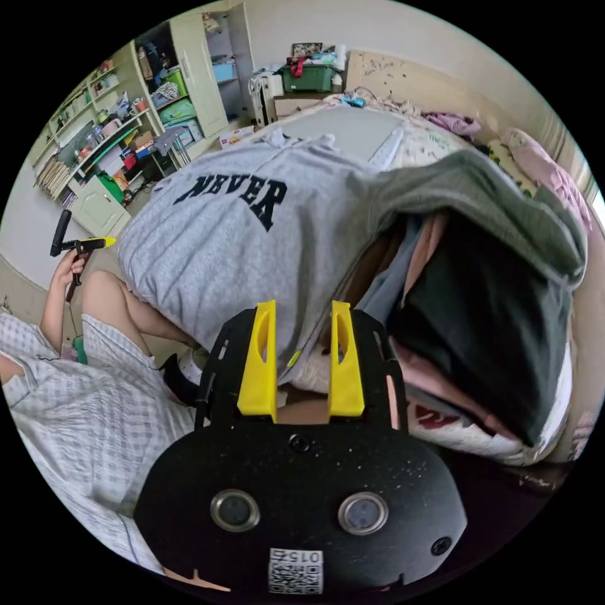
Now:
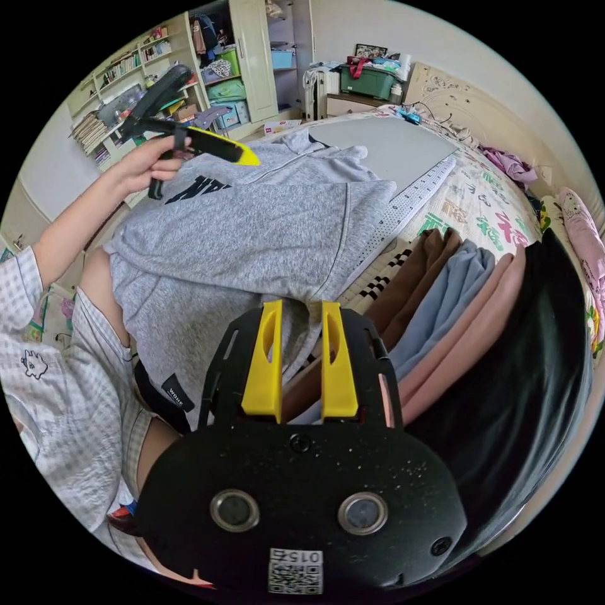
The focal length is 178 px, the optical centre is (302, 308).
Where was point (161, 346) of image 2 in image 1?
[228, 295]
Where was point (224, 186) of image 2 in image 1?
[234, 177]
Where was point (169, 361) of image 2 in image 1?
[243, 302]
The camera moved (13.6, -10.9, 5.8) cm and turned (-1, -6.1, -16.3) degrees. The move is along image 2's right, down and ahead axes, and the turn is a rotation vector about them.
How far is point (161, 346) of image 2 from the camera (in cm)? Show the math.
Same point in image 1: (228, 295)
Lens distortion: too large to triangulate
Depth ≈ 21.3 cm
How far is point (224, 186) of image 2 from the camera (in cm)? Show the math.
Same point in image 1: (234, 177)
Lens distortion: too large to triangulate
Depth ≈ 31.6 cm
